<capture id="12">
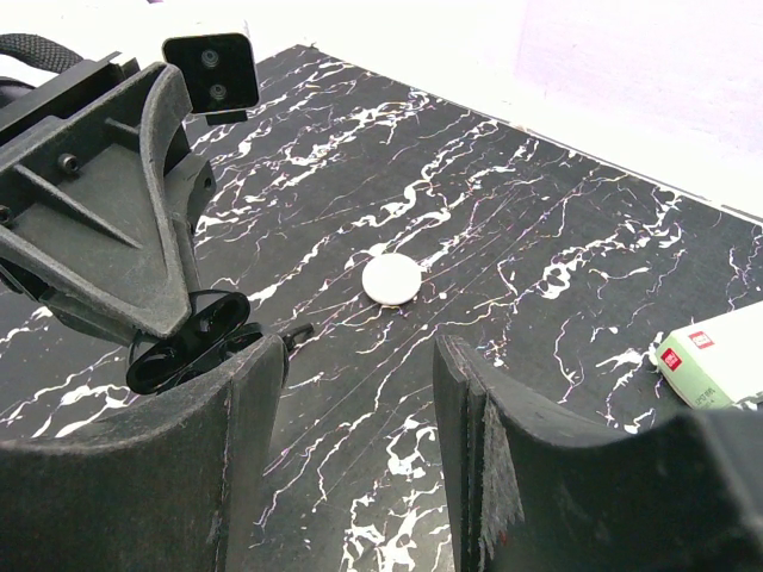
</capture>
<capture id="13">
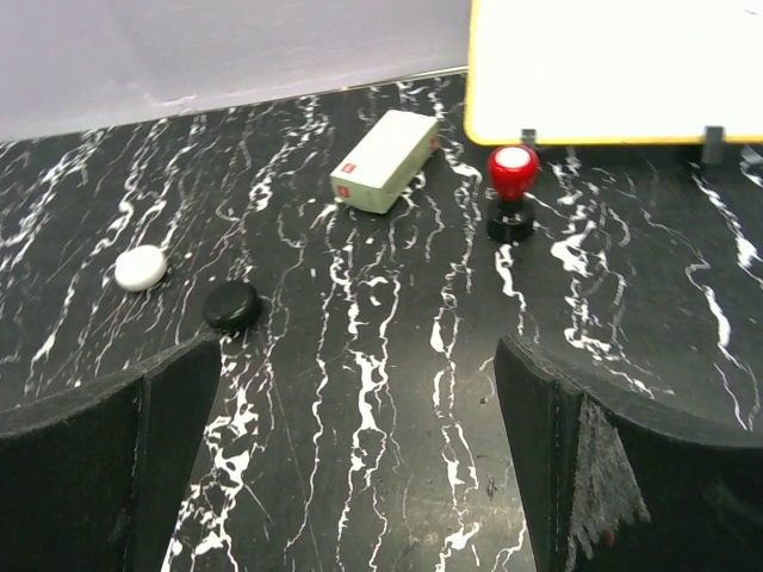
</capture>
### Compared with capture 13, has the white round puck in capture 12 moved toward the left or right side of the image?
right

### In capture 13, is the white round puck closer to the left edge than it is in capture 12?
yes

